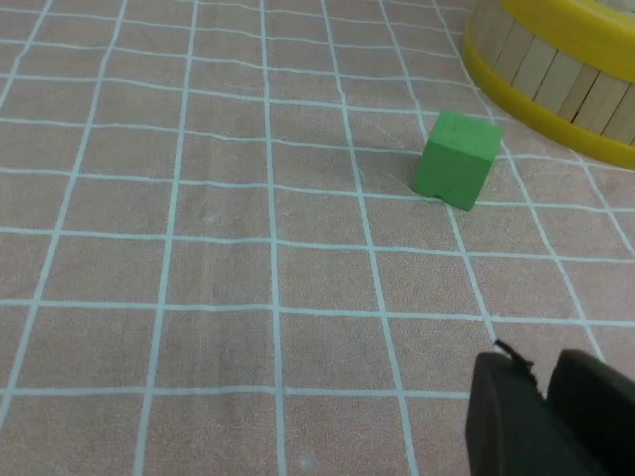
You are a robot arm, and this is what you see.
Input: Give me the depth of the surface at x=87, y=34.
Output: 38.3 cm
Input: What's the distance from my viewpoint to the green cube near x=456, y=160?
Output: 31.2 cm
Input: What's the depth of the basket wall near x=575, y=86 in this frame?
Output: 36.9 cm
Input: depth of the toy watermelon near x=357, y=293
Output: There isn't a toy watermelon in this view.
